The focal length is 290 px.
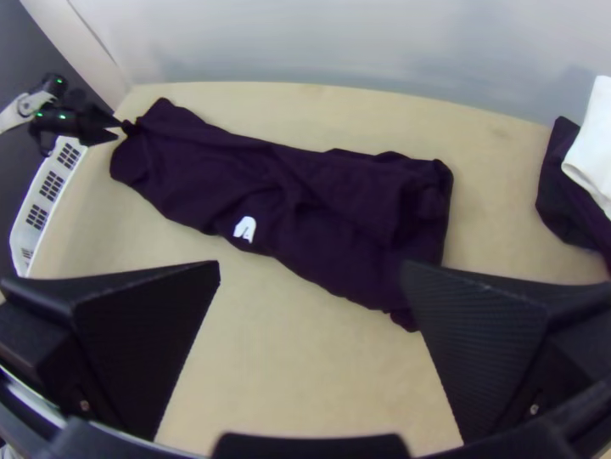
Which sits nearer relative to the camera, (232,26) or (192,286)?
(192,286)

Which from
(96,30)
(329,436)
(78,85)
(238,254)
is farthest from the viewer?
(78,85)

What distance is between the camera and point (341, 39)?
466 millimetres

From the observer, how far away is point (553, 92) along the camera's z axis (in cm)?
33.2

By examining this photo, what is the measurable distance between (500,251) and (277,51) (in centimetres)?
58.0

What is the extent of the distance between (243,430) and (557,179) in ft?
1.51

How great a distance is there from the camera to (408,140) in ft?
1.18

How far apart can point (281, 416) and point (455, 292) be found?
0.946ft

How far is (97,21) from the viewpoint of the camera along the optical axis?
61.7 centimetres

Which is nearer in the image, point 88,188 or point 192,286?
point 192,286

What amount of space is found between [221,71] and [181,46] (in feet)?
0.48

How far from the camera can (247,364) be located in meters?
0.31

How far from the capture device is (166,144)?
1.531 ft

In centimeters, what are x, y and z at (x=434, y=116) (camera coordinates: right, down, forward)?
(18.3, -15.7, 36.1)

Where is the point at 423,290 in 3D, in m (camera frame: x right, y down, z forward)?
(0.040, 0.022, 0.093)

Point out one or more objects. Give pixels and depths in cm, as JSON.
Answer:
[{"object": "strip", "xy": [329, 203], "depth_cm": 30.2}]

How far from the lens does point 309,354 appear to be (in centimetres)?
29.7

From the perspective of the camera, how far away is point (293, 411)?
276 millimetres
